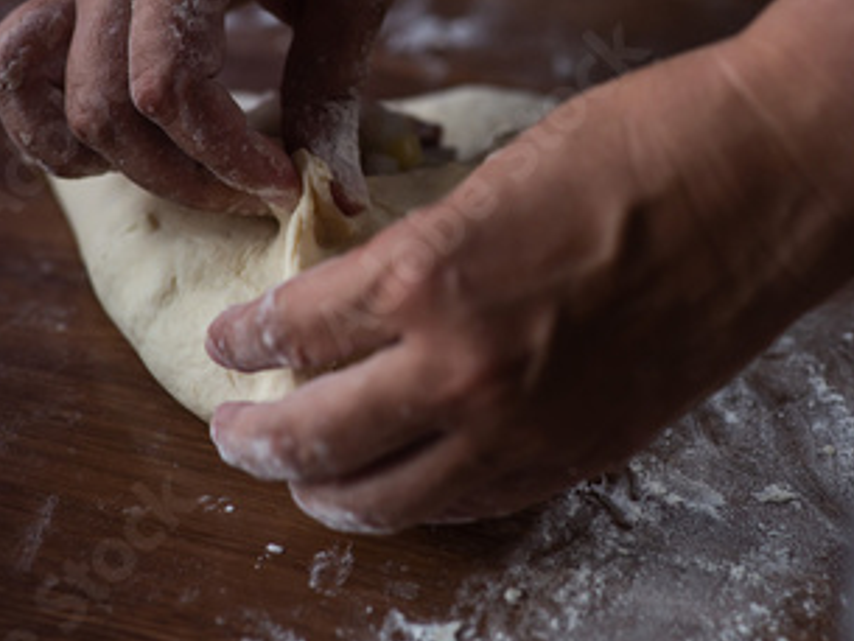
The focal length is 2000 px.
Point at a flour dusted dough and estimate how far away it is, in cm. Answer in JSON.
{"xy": [250, 256], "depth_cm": 59.2}
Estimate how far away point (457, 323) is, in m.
0.45
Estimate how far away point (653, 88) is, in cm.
46.3
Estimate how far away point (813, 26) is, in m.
0.46
